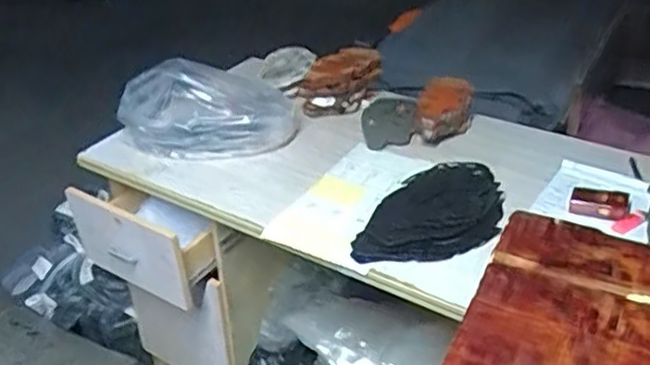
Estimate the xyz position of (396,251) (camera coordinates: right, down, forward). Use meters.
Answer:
(0.111, 0.107, 1.016)

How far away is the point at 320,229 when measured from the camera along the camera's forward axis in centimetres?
111.8

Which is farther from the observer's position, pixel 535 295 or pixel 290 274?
pixel 290 274

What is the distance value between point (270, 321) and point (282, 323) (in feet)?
0.158

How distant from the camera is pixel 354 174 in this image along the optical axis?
4.127 feet

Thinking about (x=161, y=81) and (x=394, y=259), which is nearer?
(x=394, y=259)

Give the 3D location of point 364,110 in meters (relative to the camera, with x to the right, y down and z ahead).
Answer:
(0.086, -0.156, 1.426)

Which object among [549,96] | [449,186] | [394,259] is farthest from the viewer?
[549,96]

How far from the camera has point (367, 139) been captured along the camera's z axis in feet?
4.419

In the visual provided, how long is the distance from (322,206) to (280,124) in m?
0.245

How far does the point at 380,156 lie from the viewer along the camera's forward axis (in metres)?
1.280

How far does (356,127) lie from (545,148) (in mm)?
384

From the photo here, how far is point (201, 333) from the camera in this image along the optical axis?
1.445 metres

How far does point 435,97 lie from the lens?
1.340m

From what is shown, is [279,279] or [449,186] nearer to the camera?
[449,186]

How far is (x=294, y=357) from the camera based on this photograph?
4.586 feet

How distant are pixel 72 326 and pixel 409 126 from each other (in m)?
1.030

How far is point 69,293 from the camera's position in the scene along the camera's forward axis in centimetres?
169.2

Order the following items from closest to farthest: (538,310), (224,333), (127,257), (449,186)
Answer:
(538,310) < (449,186) < (127,257) < (224,333)

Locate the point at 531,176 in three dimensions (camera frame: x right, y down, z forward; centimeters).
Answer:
(38.1, -1.1, 120.9)

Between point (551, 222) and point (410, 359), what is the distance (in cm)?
54.2

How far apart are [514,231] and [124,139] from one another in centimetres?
82.7

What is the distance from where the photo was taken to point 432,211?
1.029m
